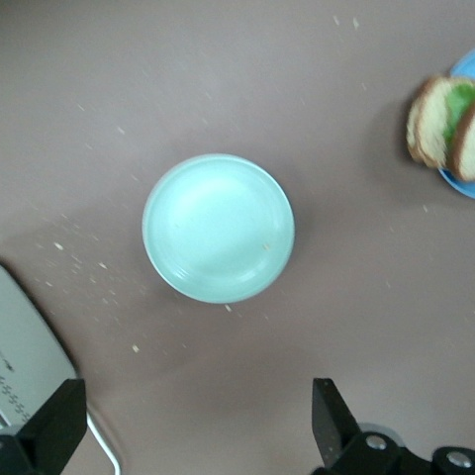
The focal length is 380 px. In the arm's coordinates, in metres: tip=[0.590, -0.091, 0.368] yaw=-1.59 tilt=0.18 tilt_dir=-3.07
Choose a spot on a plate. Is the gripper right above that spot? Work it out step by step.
Plate: at (218, 220)
Spot straight below the gripper: (212, 215)
Offset right in the picture ≈ 0.008 m
Offset up in the picture ≈ -0.007 m
Picture right, in the arm's axes = (cos(yaw), sin(yaw)) = (cos(-1.59), sin(-1.59)) = (-0.019, -1.000)
Picture up, in the arm's axes = (-sin(yaw), cos(yaw)) = (1.000, -0.019)
Move = offset right × picture right + offset up × picture up = 0.008 × (-0.019, -1.000) + (-0.007) × (1.000, -0.019) = (-0.007, -0.008) m
Goal = tip + move = (0.590, -0.091) + (-0.007, -0.008) = (0.583, -0.099) m
Distance to move = √((-0.007)² + (-0.008)²) = 0.011 m
Lined up (within 0.02 m)? 0.011 < 0.02, so yes
